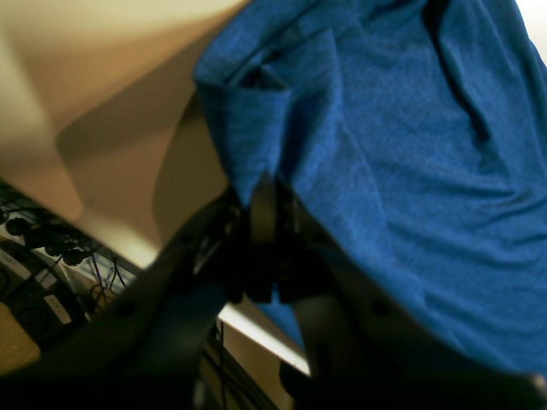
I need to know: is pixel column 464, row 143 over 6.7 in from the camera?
yes
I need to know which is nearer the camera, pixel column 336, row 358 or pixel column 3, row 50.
Pixel column 336, row 358, by the look of it.
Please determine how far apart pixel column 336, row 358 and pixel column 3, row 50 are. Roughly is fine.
Best guess: 6 in.
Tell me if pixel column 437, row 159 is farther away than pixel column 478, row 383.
yes
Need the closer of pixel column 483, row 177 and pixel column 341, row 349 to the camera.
Closer: pixel column 341, row 349
